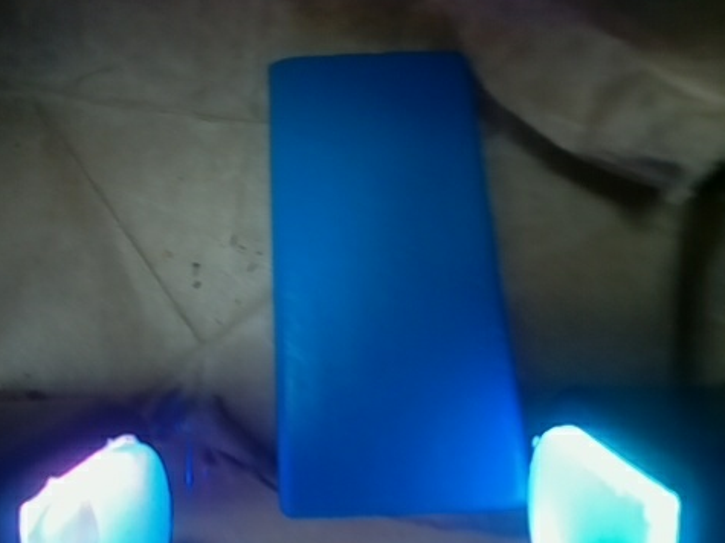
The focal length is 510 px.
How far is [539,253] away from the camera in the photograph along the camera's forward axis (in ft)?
0.27

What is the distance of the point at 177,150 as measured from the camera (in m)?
0.08

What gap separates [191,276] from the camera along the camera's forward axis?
0.259 feet

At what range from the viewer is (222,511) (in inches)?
2.97

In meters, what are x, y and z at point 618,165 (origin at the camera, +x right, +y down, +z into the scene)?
(0.037, -0.015, 0.072)

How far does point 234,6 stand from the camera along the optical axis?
7.5 centimetres

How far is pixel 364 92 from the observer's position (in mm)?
70

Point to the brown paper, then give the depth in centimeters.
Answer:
(51,235), 7.6 centimeters

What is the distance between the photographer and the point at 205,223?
0.264ft

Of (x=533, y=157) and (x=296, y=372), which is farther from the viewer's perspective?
(x=533, y=157)

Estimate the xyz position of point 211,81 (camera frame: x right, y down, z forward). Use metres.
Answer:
(-0.025, -0.031, 0.080)

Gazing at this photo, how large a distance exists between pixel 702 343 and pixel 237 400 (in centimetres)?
7.1

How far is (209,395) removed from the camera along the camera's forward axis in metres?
0.08

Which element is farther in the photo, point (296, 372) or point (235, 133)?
point (235, 133)

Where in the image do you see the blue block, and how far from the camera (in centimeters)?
(388, 282), 6.5 centimeters
